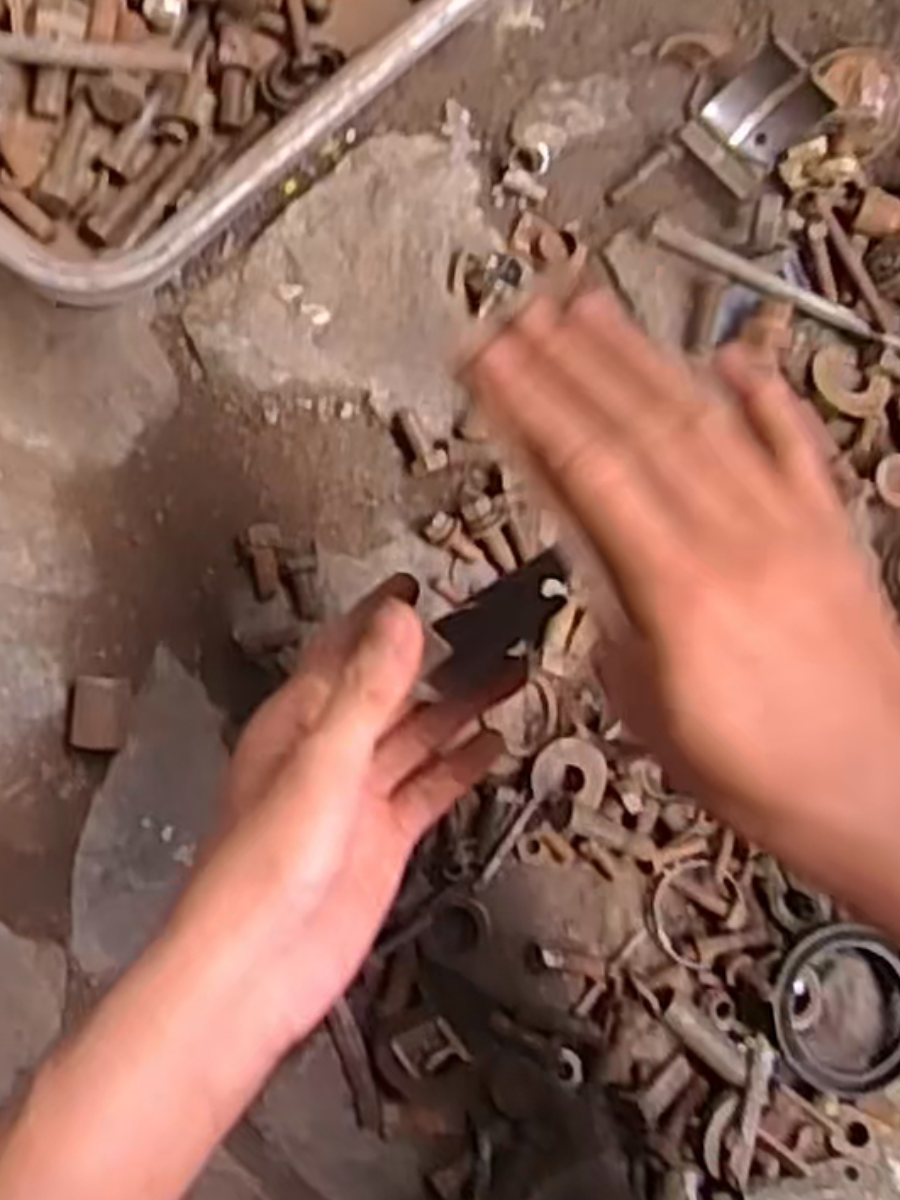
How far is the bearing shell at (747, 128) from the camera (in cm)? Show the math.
Endpoints: (807, 66), (707, 168)
Actual span ≈ 7.1 cm
Span in the image = √((807 − 707)² + (168 − 66)²) = 143 px
Focal length ≈ 1220 px
Distance from the camera = focal length × actual span / span in the image = 1220 × 7.1 / 143 = 60.6 cm
